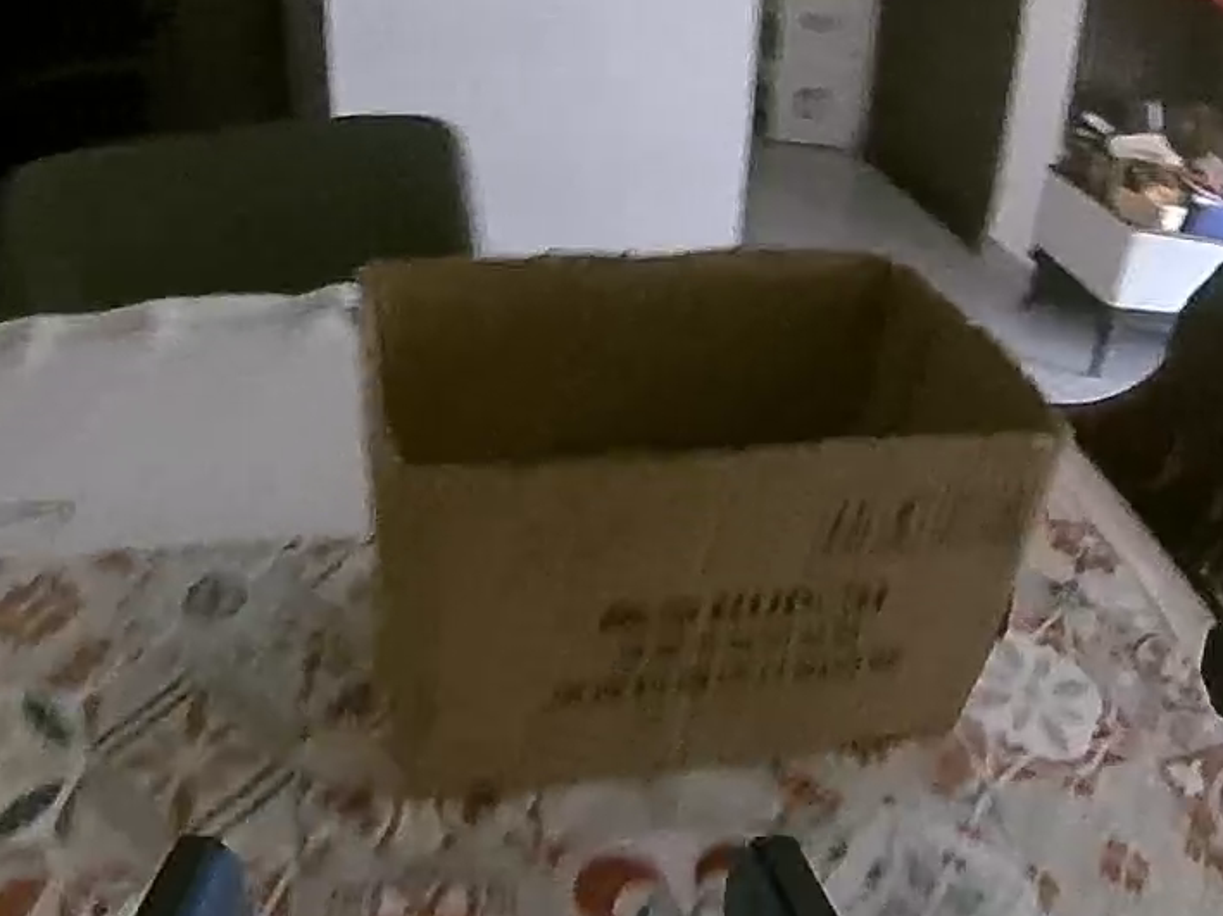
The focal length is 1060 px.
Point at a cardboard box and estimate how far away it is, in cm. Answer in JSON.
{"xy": [683, 509], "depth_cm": 30.9}
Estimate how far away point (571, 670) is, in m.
0.350
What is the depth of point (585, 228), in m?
1.502
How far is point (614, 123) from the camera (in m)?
1.397
